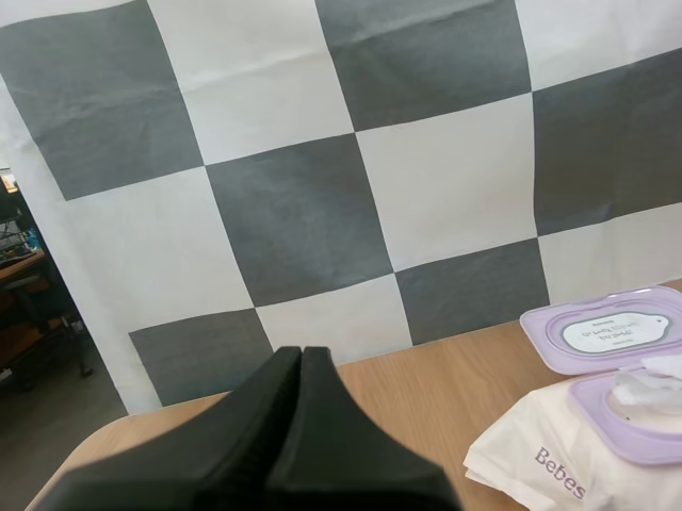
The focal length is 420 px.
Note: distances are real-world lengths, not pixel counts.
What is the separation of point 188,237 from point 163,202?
4.2 centimetres

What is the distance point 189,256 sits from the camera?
1.422 ft

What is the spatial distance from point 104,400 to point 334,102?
214.3 centimetres

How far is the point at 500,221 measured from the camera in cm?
42.2

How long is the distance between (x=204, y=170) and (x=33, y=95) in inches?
6.65

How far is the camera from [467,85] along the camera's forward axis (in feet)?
1.164

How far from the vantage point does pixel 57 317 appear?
256.6 cm

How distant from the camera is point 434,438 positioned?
13.37 inches

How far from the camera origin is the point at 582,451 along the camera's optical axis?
0.211 m

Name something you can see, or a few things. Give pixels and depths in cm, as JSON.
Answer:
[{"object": "lid", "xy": [610, 331], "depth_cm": 27.9}, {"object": "pack", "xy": [554, 463], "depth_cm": 22.2}]

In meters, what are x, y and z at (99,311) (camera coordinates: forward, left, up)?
(0.461, 0.279, -0.064)

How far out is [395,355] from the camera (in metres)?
0.467

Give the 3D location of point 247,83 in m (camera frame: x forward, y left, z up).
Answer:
(0.372, 0.091, 0.154)

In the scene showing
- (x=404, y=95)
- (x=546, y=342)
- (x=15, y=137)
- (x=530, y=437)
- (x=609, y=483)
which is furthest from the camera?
(x=15, y=137)

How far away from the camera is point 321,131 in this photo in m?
0.384

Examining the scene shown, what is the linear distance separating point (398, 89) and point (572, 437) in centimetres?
29.1

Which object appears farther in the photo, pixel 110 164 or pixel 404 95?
pixel 110 164

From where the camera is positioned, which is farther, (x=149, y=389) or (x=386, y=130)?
(x=149, y=389)
